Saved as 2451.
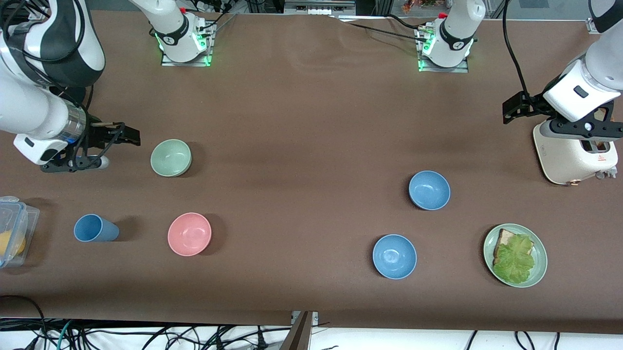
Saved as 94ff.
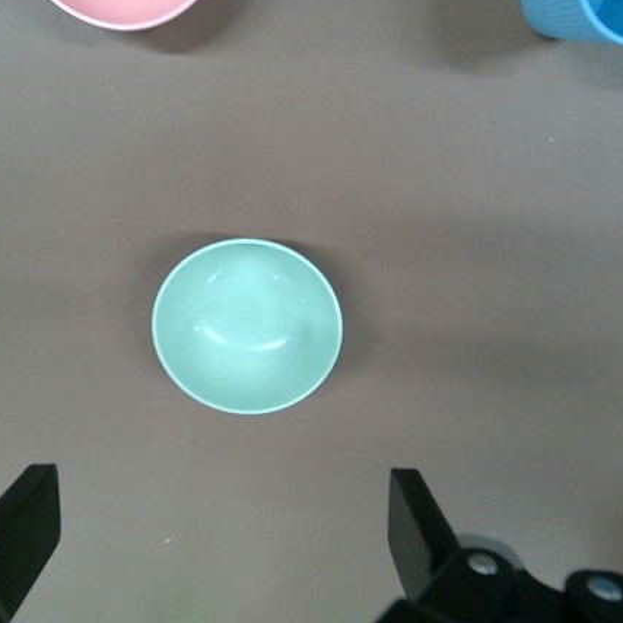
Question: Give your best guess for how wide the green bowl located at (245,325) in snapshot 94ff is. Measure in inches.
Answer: 5 in.

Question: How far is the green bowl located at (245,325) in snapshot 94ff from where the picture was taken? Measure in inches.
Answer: 18 in.

